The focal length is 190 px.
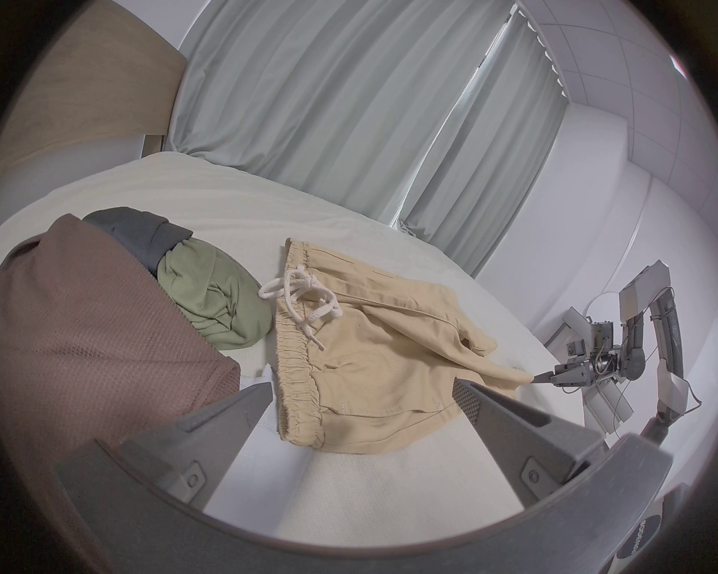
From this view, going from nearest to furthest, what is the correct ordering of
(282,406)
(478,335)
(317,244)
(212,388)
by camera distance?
(212,388) < (282,406) < (478,335) < (317,244)

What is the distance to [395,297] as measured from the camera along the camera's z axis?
0.23 metres

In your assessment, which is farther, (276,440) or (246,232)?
(246,232)

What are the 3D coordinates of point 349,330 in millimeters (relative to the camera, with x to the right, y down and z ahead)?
(-11, 49, 216)

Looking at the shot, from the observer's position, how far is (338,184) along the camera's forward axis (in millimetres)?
1051

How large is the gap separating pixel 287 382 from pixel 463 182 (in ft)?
5.47

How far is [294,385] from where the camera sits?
13.4cm

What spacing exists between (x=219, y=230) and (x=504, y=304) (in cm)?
233.1

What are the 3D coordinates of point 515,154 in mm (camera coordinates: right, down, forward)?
(1393, -1178, 1206)

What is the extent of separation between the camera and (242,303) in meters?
0.16

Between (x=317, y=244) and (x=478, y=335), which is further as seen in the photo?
(x=317, y=244)

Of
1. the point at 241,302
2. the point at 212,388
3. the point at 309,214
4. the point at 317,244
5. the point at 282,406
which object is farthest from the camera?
the point at 309,214

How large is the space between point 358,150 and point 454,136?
688 mm

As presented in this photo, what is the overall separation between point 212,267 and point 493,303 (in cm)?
110.1

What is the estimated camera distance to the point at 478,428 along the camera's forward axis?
6.5cm

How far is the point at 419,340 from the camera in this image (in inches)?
9.21

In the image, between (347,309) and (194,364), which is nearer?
(194,364)

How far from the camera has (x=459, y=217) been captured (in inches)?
59.28

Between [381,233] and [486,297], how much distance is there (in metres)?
0.64

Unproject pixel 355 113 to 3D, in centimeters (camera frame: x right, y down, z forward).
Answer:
(-1.9, -92.1, 80.9)

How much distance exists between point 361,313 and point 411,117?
1.27 metres

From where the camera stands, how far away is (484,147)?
1.10m

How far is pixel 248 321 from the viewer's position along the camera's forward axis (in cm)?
15.6
